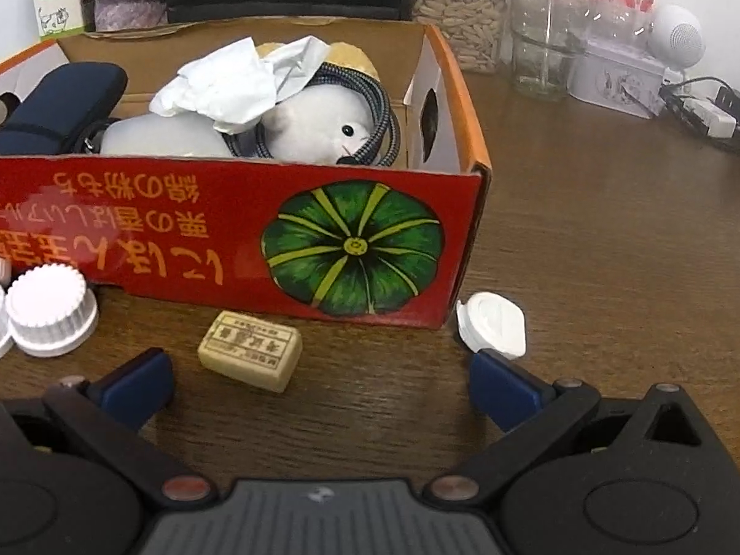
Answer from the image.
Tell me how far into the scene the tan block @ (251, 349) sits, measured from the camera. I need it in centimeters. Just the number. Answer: 15
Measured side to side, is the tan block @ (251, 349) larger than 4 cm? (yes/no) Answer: no
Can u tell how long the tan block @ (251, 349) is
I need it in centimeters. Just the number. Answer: 3
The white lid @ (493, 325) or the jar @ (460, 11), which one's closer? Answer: white lid
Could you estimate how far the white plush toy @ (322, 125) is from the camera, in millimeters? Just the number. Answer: 227
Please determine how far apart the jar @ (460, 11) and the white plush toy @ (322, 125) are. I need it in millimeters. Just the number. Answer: 279
